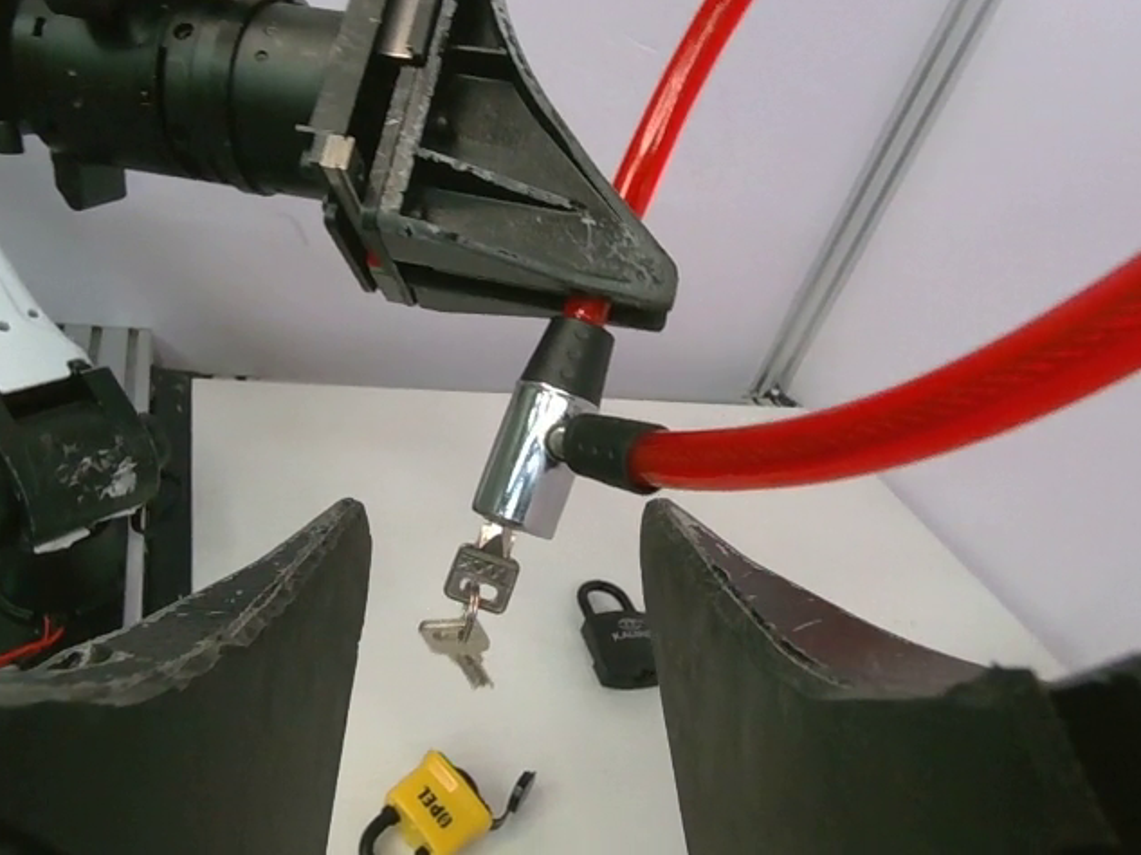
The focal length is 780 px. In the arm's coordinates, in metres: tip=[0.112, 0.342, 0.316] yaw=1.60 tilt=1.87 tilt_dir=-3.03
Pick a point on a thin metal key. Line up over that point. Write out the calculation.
Thin metal key: at (453, 637)
Going straight down, the gripper lands: below the image
Gap right in the image ~ 0.006 m
Gap up in the image ~ 0.041 m
Image right, in the arm's axes = (cos(yaw), sin(yaw)) = (cos(1.60), sin(1.60)) = (-0.029, 1.000)
Image up, in the arm's axes = (-sin(yaw), cos(yaw)) = (-1.000, -0.029)
Move = gap right * image right + gap up * image up = 0.006 * (-0.029, 1.000) + 0.041 * (-1.000, -0.029) = (-0.041, 0.005) m
Target = tip + move = (0.112, 0.342) + (-0.041, 0.005) = (0.071, 0.347) m
Length of the move = sqrt((-0.041)**2 + 0.005**2) = 0.041 m
Lined up already (within 0.02 m)? 0.041 >= 0.02, so no
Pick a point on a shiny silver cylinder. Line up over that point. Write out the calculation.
Shiny silver cylinder: at (523, 486)
Going straight down, the gripper lands: below the image
Gap right in the image ~ 0.012 m
Gap up in the image ~ 0.044 m
Image right, in the arm's axes = (cos(yaw), sin(yaw)) = (cos(1.60), sin(1.60)) = (-0.029, 1.000)
Image up, in the arm's axes = (-sin(yaw), cos(yaw)) = (-1.000, -0.029)
Move = gap right * image right + gap up * image up = 0.012 * (-0.029, 1.000) + 0.044 * (-1.000, -0.029) = (-0.044, 0.011) m
Target = tip + move = (0.112, 0.342) + (-0.044, 0.011) = (0.068, 0.353) m
Length of the move = sqrt((-0.044)**2 + 0.011**2) = 0.045 m
Lined up already (within 0.02 m)? 0.045 >= 0.02, so no
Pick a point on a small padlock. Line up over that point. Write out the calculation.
Small padlock: at (619, 639)
Going straight down, the gripper lands: below the image
Gap right in the image ~ 0.150 m
Gap up in the image ~ 0.242 m
Image right, in the arm's axes = (cos(yaw), sin(yaw)) = (cos(1.60), sin(1.60)) = (-0.029, 1.000)
Image up, in the arm's axes = (-sin(yaw), cos(yaw)) = (-1.000, -0.029)
Move = gap right * image right + gap up * image up = 0.150 * (-0.029, 1.000) + 0.242 * (-1.000, -0.029) = (-0.246, 0.143) m
Target = tip + move = (0.112, 0.342) + (-0.246, 0.143) = (-0.134, 0.485) m
Length of the move = sqrt((-0.246)**2 + 0.143**2) = 0.285 m
Lined up already (within 0.02 m)? 0.285 >= 0.02, so no
